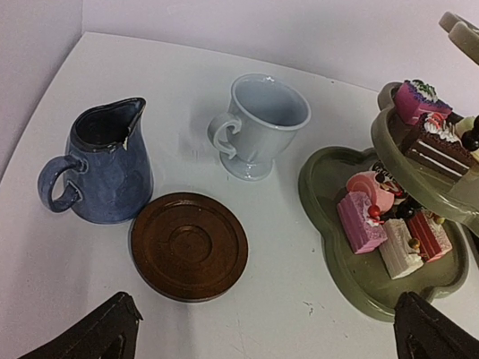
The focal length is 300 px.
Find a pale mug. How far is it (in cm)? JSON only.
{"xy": [260, 126], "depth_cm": 28.4}
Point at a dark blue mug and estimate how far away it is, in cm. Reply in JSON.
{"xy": [102, 166], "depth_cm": 21.8}
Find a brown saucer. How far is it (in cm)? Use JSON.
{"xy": [189, 247], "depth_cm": 26.6}
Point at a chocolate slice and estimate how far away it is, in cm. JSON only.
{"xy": [435, 149], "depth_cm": 24.8}
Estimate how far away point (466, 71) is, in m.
0.635
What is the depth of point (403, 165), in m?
0.231
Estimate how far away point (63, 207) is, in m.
0.210
